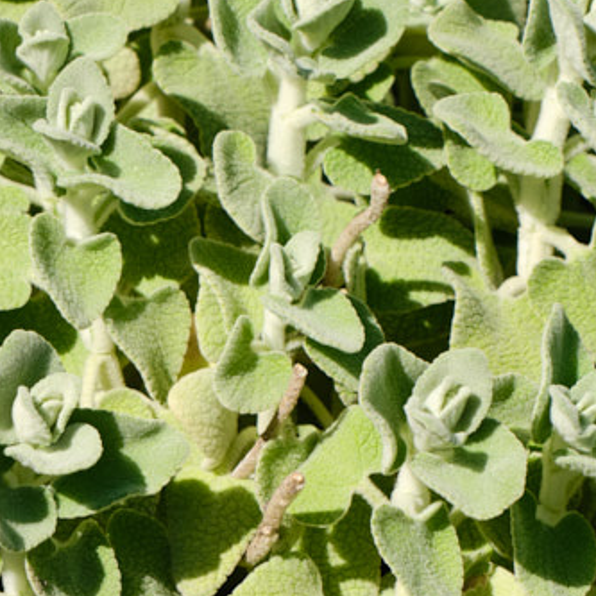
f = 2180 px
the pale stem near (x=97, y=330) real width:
0.3 inches.
